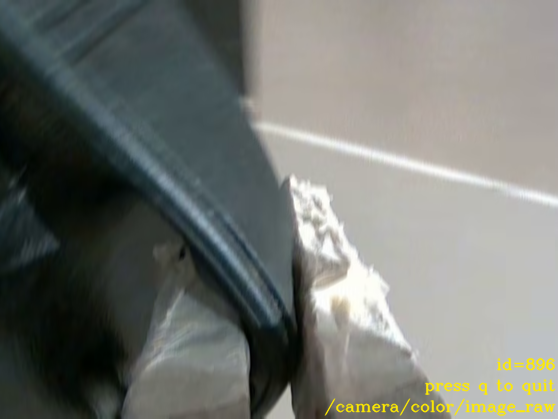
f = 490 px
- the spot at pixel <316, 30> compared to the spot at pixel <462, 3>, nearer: The spot at pixel <462, 3>.
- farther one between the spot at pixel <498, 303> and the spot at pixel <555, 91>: The spot at pixel <498, 303>.
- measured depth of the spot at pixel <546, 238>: 0.430 metres.
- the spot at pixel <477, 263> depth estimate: 0.431 metres.
